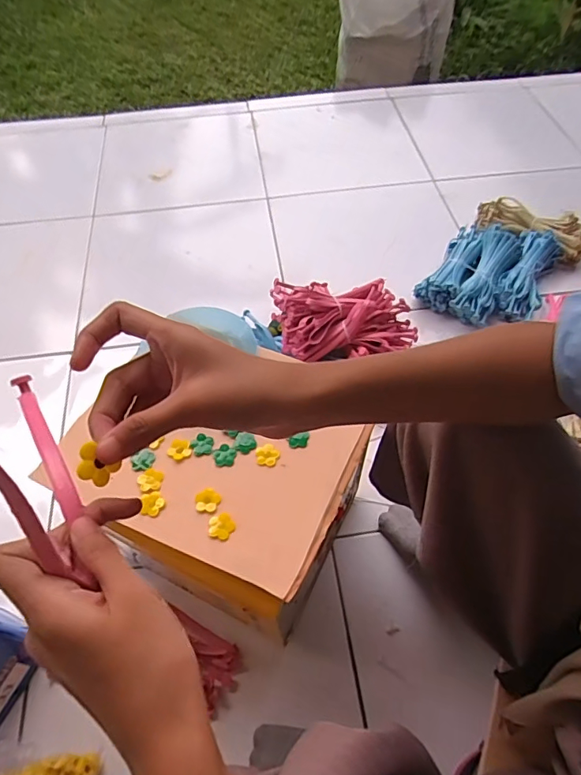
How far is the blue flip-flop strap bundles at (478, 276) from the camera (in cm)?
91.7
